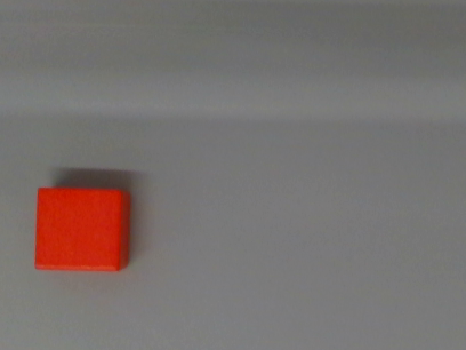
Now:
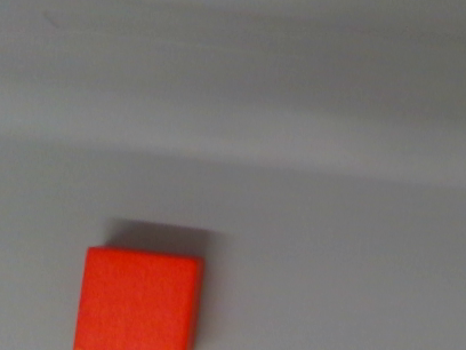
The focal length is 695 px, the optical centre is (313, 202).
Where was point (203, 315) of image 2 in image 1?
[134, 235]
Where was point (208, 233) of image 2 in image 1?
[132, 173]
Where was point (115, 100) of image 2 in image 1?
[49, 78]
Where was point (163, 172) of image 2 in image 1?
[92, 129]
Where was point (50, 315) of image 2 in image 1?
[16, 245]
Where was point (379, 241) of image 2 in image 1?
[262, 167]
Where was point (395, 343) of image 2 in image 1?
[281, 242]
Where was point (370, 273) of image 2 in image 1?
[257, 192]
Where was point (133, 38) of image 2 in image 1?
[58, 29]
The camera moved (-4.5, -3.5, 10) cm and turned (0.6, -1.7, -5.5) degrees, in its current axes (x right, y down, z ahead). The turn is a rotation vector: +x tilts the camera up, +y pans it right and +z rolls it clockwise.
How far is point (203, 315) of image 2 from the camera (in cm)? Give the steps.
Match in image 1: (134, 235)
Lens distortion: small
With the camera's turn undone = (134, 235) rotated by (-0.6, 1.7, 5.5) degrees = (153, 226)
Disparity in y = 226 − 315 = -89 px
Pixels from centre = 226 − 202 = 24 px
Depth = (focal length × move down − pixels from centre × move ahead) / disparity = (695 × (-3.5) − 24 × 10) / (-89) = (-2432.5 − 240) / (-89) = -2672.5 / (-89) = 30.0 cm
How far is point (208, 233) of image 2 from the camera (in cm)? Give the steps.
Match in image 1: (132, 173)
Lens distortion: small
With the camera's turn undone = (132, 173) rotated by (-0.6, 1.7, 5.5) degrees = (157, 164)
Disparity in y = 164 − 233 = -69 px
Pixels from centre = 164 − 202 = -38 px
Depth = (focal length × move down − pixels from centre × move ahead) / disparity = (695 × (-3.5) − (-38) × 10) / (-69) = (-2432.5 − (-380)) / (-69) = -2052.5 / (-69) = 29.7 cm
